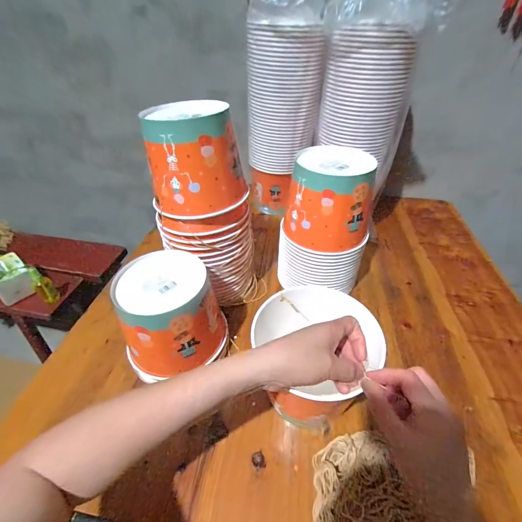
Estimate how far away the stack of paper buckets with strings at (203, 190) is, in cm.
48.7
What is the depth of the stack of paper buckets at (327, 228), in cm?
52.8
